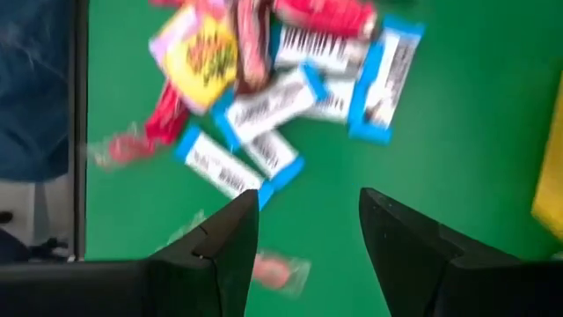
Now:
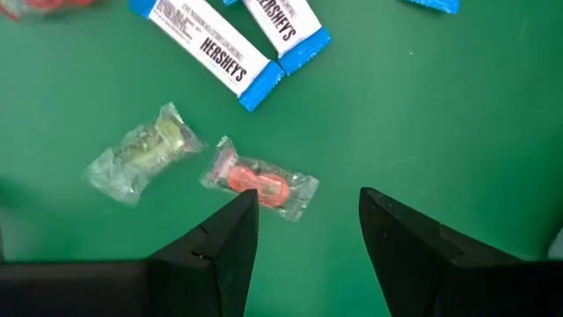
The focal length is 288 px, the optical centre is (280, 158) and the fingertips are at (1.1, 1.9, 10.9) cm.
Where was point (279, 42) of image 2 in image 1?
[268, 170]
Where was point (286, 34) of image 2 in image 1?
[272, 165]
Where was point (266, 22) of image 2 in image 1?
[259, 158]
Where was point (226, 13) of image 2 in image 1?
[233, 154]
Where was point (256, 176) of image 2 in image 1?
[263, 261]
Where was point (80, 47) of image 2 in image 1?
[144, 183]
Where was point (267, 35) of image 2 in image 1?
[260, 166]
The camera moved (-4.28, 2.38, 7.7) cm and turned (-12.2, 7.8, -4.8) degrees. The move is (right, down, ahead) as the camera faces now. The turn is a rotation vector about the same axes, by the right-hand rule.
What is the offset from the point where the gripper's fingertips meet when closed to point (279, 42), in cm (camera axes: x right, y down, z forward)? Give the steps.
In image 1: (268, 170)
Lens distortion: small
Corrected for the turn = (268, 170) rotated by (12.2, -7.8, 4.8) degrees = (229, 105)
Parallax in y = 105 − 42 = 63 px
Pixels from centre = 105 − 158 = -53 px
Depth = (focal length × move down − pixels from centre × move ahead) / parallax = (288 × 2.38 − (-53) × 7.7) / 63 = (685.44 − (-408.1)) / 63 = 1093.54 / 63 = 17.4 cm
Right of the camera = (x − centre x) × depth / focal length = (279 − 280) × 17.4 / 288 = -0.1 cm
Down from the camera = (y − centre y) × depth / focal length = (42 − 158) × 17.4 / 288 = -7.0 cm
From the fingertips = (right, down, depth) − fingertips = (-0.1, -7.0, 17.4) − (1.1, 1.9, 10.9) = (-1.2, -8.9, 6.5) cm
Would closing now pinch that exact spot? no
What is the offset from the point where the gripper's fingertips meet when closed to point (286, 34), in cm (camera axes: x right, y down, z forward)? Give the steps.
In image 1: (272, 165)
Lens distortion: small
Corrected for the turn = (272, 165) rotated by (12.2, -7.8, 4.8) degrees = (234, 100)
Parallax in y = 100 − 34 = 66 px
Pixels from centre = 100 − 158 = -58 px
Depth = (focal length × move down − pixels from centre × move ahead) / parallax = (288 × 2.38 − (-58) × 7.7) / 66 = (685.44 − (-446.6)) / 66 = 1132.04 / 66 = 17.2 cm
Right of the camera = (x − centre x) × depth / focal length = (286 − 280) × 17.2 / 288 = 0.4 cm
Down from the camera = (y − centre y) × depth / focal length = (34 − 158) × 17.2 / 288 = -7.4 cm
From the fingertips = (right, down, depth) − fingertips = (0.4, -7.4, 17.2) − (1.1, 1.9, 10.9) = (-0.7, -9.3, 6.3) cm
Would closing now pinch that exact spot? no
